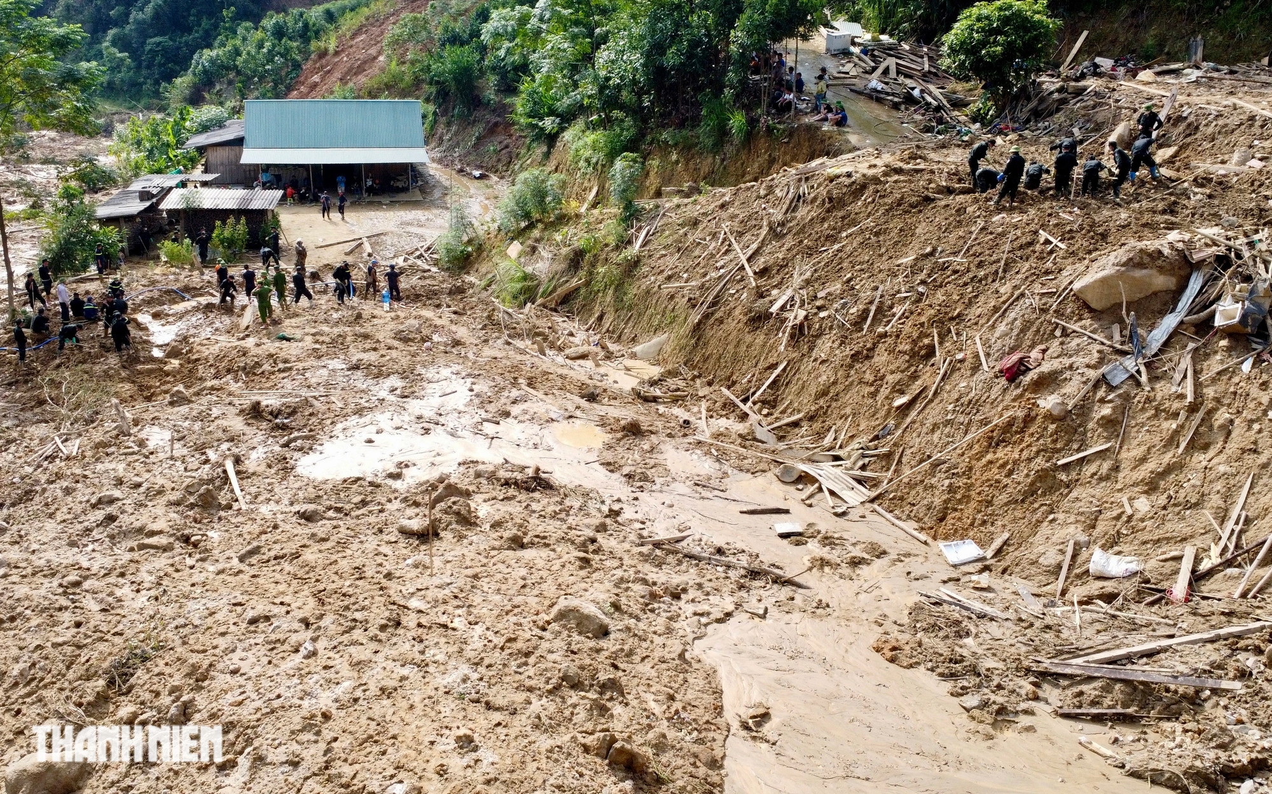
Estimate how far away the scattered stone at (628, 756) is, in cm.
724.6
